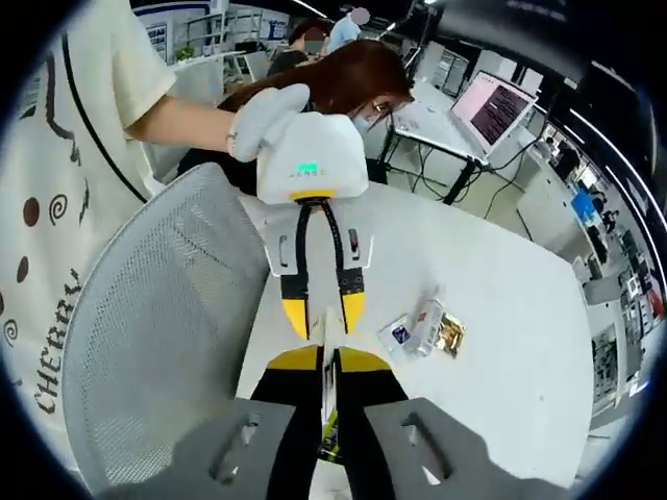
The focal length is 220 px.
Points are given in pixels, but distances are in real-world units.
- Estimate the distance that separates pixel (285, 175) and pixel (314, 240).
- 24.8 centimetres
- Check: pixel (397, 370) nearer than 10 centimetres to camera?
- no
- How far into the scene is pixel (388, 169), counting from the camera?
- 175.4 centimetres
